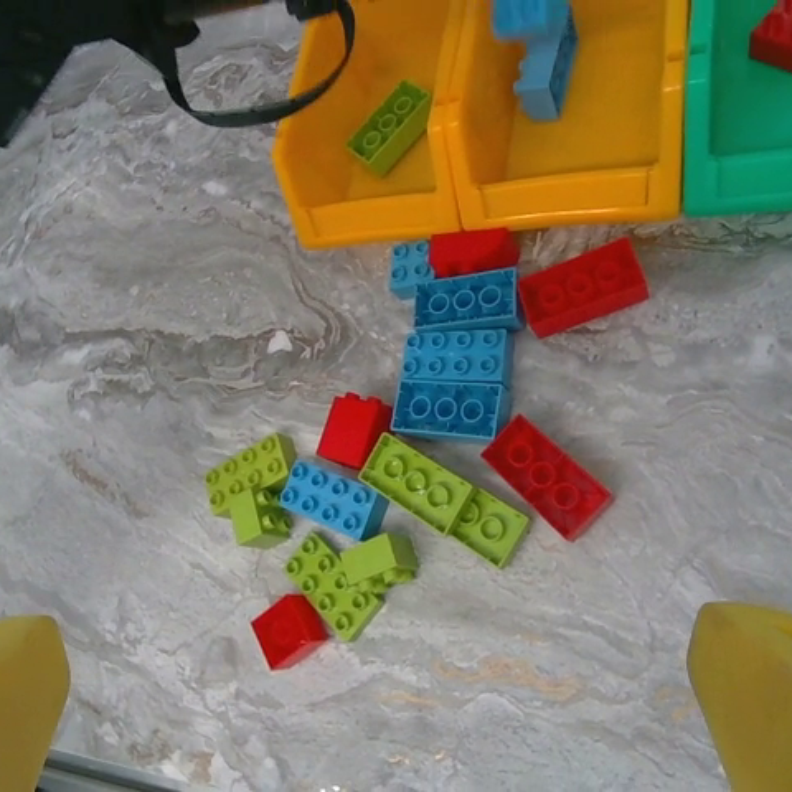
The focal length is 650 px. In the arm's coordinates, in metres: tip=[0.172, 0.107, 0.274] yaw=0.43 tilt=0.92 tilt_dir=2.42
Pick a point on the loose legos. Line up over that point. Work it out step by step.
Loose legos: pixel (443, 413)
Where the gripper would land: (630, 640)
Offset right in the picture ≈ -0.083 m
Offset up in the picture ≈ 0.127 m
Picture right, in the arm's axes = (cos(yaw), sin(yaw)) = (cos(0.43), sin(0.43)) = (0.909, 0.417)
Picture up, in the arm's axes = (-sin(yaw), cos(yaw)) = (-0.417, 0.909)
Move = offset right × picture right + offset up × picture up = -0.083 × (0.909, 0.417) + 0.127 × (-0.417, 0.909) = (-0.128, 0.081) m
New position = tip + move = (0.172, 0.107) + (-0.128, 0.081) = (0.044, 0.188) m
Distance to move = √((-0.128)² + 0.081²) = 0.151 m
Lined up before the move (within 0.02 m)? 0.151 ≥ 0.02, so no
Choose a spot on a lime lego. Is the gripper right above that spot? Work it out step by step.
Lime lego: pixel (390, 126)
Where the gripper would land: (630, 640)
Offset right in the picture ≈ -0.106 m
Offset up in the picture ≈ 0.345 m
Picture right, in the arm's axes = (cos(yaw), sin(yaw)) = (cos(0.43), sin(0.43)) = (0.909, 0.417)
Picture up, in the arm's axes = (-sin(yaw), cos(yaw)) = (-0.417, 0.909)
Move = offset right × picture right + offset up × picture up = -0.106 × (0.909, 0.417) + 0.345 × (-0.417, 0.909) = (-0.240, 0.269) m
New position = tip + move = (0.172, 0.107) + (-0.240, 0.269) = (-0.068, 0.376) m
Distance to move = √((-0.240)² + 0.269²) = 0.361 m
Lined up (within 0.02 m)? 0.361 ≥ 0.02, so no
